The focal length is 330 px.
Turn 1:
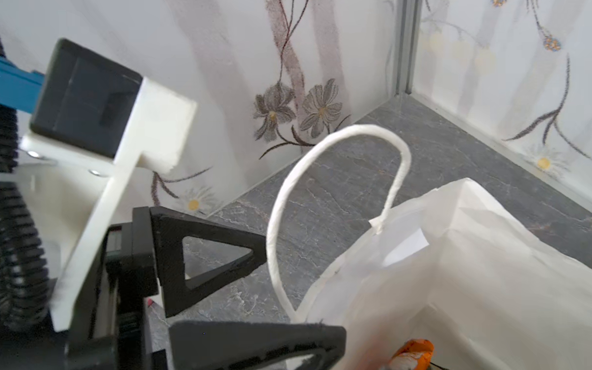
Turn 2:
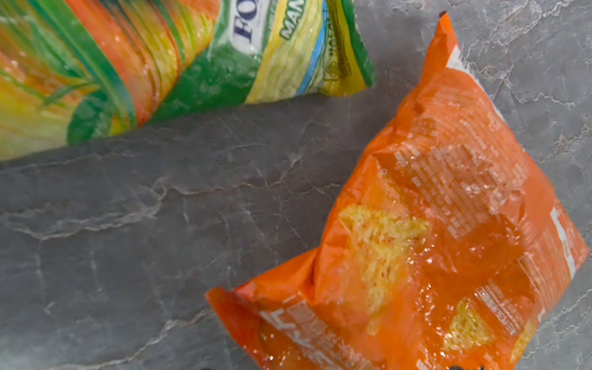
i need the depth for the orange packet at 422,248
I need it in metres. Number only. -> 0.111
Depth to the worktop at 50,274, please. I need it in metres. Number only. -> 0.105
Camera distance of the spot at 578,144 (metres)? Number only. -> 0.183
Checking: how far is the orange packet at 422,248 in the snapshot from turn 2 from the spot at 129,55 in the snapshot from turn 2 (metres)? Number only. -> 0.101
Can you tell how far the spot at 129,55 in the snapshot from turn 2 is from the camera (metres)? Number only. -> 0.087
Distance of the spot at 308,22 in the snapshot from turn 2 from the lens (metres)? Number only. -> 0.109
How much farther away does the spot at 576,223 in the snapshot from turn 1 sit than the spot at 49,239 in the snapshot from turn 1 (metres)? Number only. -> 0.316
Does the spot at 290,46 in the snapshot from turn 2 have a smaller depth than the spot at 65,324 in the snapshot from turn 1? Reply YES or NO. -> YES.
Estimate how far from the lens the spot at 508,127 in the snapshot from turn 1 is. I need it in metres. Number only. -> 0.562
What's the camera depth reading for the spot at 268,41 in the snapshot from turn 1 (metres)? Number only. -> 0.513
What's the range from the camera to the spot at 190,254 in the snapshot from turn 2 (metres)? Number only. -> 0.117
